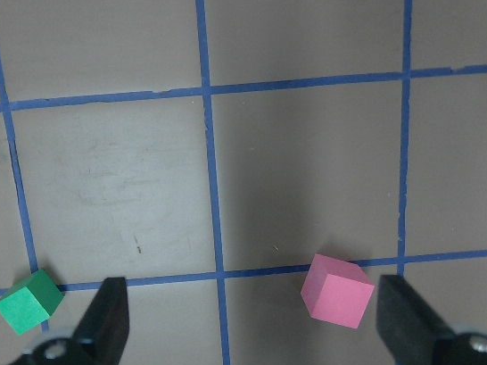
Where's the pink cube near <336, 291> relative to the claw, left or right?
right

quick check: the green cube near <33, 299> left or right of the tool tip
left

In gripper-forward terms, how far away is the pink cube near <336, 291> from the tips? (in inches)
12.1 inches

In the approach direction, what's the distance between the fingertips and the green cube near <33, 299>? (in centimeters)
30.2 centimeters

